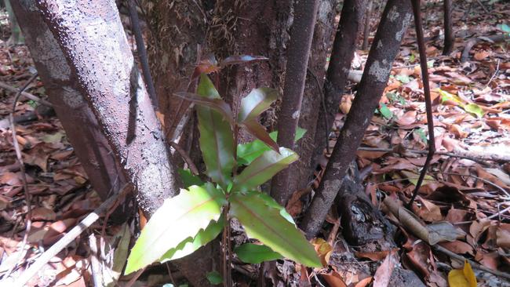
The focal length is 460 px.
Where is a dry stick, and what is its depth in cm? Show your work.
Position in the image: (23, 174)
Opposite edges: (9, 274), (27, 80)
Apparent span = √((27 − 9)² + (274 − 80)²) = 195 px
Real span ≈ 33.6 cm
Distance = focal length × real span ÷ apparent span = 460 × 33.6 ÷ 195 = 79.3 cm
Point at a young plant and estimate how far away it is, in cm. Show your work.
Position in the image: (227, 190)
Opposite edges: (184, 256), (261, 88)
Apparent span = √((261 − 184)² + (256 − 88)²) = 185 px
Real span ≈ 23.6 cm
Distance = focal length × real span ÷ apparent span = 460 × 23.6 ÷ 185 = 58.7 cm
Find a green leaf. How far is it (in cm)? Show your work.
Position in the image: (215, 136)
Opposite edges: (203, 74), (224, 187)
Apparent span = √((224 − 203)² + (187 − 74)²) = 115 px
Real span ≈ 15.6 cm
Distance = focal length × real span ÷ apparent span = 460 × 15.6 ÷ 115 = 62.4 cm
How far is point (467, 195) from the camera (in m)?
0.974
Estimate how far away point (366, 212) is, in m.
0.884
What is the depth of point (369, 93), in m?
0.734
